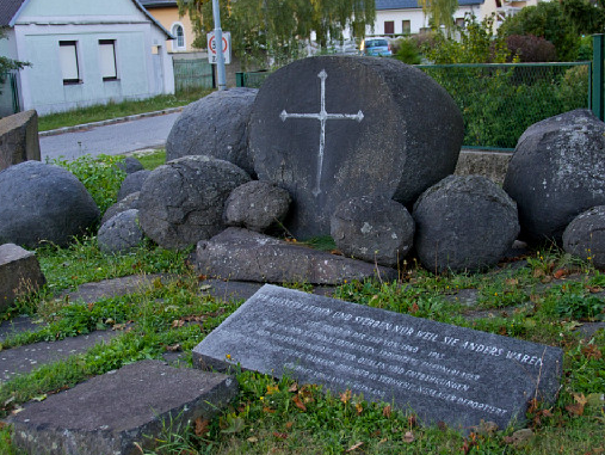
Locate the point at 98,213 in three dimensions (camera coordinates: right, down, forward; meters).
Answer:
(-2.44, -0.17, 9.30)

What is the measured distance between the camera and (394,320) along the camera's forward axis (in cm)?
475

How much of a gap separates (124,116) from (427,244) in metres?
22.6

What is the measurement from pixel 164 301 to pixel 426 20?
201 ft

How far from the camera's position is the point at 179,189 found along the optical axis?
7635 millimetres

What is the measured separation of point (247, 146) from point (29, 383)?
4.50 meters

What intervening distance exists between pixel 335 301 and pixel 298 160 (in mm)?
3147

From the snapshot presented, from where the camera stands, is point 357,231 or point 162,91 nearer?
point 357,231

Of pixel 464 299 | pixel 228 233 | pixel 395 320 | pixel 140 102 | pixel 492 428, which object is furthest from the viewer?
pixel 140 102

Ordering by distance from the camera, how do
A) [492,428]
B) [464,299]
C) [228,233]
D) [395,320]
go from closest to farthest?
[492,428], [395,320], [464,299], [228,233]

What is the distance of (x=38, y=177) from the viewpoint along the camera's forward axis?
8.87 meters

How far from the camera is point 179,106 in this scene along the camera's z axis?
30.7 meters

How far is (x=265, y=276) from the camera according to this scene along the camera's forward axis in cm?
689

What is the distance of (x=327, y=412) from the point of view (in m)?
4.19

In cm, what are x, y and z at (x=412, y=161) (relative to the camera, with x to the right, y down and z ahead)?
(101, -60, 722)

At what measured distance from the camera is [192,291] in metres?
6.64

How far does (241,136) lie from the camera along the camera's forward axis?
29.2ft

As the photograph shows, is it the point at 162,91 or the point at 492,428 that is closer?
the point at 492,428

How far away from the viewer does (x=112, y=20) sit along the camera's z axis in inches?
1247

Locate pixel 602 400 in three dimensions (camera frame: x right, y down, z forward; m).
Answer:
(1.61, 0.93, 4.19)

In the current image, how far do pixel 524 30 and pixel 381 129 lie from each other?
1785cm

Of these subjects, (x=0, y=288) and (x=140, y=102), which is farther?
(x=140, y=102)

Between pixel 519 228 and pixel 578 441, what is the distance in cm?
334
